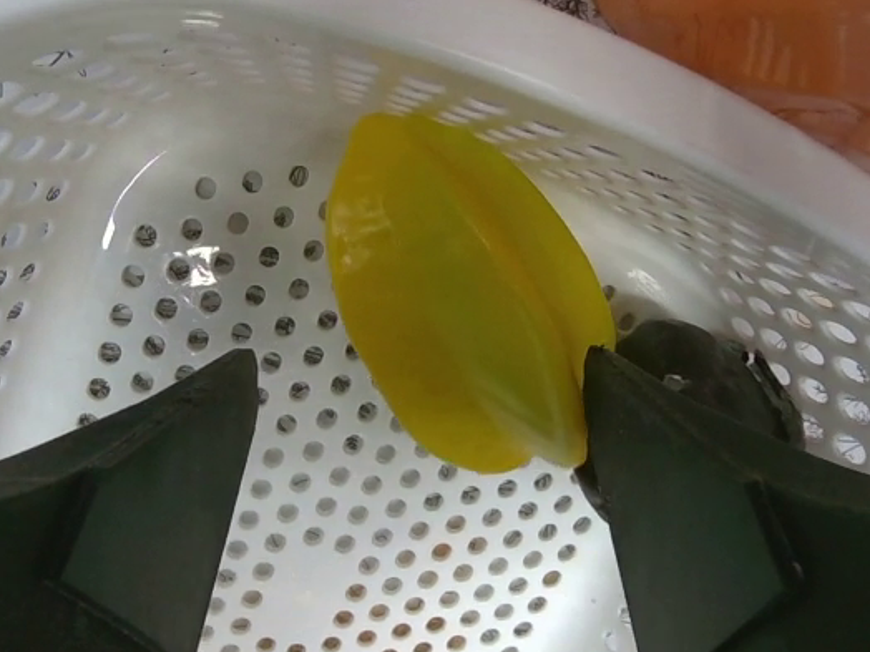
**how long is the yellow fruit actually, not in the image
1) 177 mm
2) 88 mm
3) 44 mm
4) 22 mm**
2) 88 mm

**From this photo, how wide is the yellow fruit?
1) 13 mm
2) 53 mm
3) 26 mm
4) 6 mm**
2) 53 mm

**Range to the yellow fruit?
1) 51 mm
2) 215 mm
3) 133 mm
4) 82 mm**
3) 133 mm

